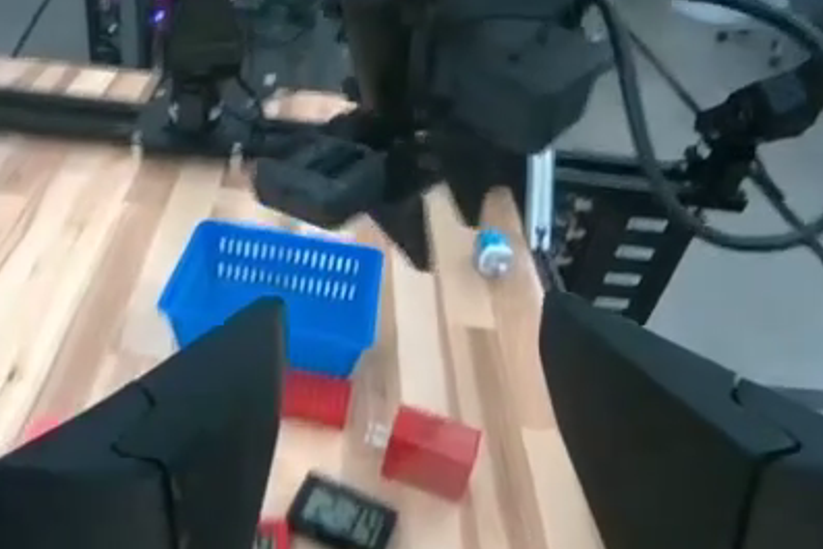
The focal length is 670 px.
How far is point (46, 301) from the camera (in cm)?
54.3
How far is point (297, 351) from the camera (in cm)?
49.3
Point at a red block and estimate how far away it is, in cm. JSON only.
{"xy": [432, 448], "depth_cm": 42.4}
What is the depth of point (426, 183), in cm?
30.3
